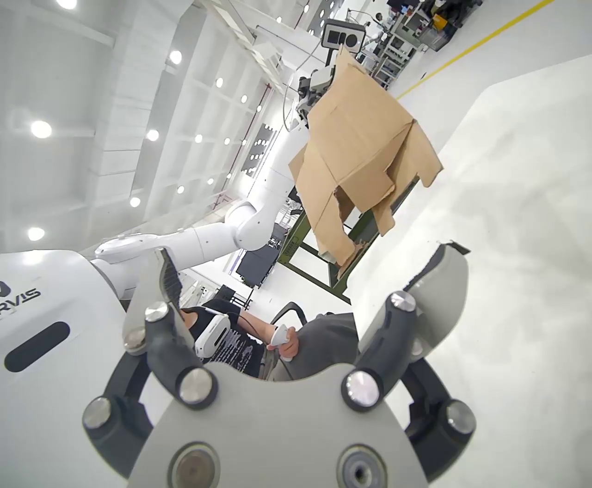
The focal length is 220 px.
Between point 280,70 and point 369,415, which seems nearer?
point 369,415

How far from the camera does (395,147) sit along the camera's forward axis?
19.5 centimetres

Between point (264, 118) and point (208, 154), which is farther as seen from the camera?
point (264, 118)

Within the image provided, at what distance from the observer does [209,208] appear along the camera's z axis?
6869 millimetres

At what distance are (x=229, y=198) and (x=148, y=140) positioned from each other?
305.0 centimetres

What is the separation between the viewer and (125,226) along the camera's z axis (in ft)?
15.345

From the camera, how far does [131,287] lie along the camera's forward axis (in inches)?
17.24

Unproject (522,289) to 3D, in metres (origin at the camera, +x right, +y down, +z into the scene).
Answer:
(0.254, 0.061, 0.219)

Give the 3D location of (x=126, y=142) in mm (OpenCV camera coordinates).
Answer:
(-3064, -1693, 3979)

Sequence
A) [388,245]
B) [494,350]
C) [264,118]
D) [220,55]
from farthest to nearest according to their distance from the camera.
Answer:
[264,118] → [220,55] → [388,245] → [494,350]

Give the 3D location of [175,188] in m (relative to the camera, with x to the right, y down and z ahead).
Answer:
(-2.874, -1.118, 5.501)

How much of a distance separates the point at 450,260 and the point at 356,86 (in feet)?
0.708

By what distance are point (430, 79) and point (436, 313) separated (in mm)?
3466

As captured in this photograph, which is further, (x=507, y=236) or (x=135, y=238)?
(x=135, y=238)

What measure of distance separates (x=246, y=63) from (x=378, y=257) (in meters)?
6.590

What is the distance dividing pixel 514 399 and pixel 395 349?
242mm

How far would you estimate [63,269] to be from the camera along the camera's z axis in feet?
0.967

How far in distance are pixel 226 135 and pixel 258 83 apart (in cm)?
175.4

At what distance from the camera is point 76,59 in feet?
9.267

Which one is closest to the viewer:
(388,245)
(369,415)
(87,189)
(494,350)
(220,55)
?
(369,415)

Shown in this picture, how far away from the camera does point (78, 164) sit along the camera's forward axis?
3.517m

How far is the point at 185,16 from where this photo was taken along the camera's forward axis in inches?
148.28

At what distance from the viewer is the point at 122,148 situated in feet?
12.972
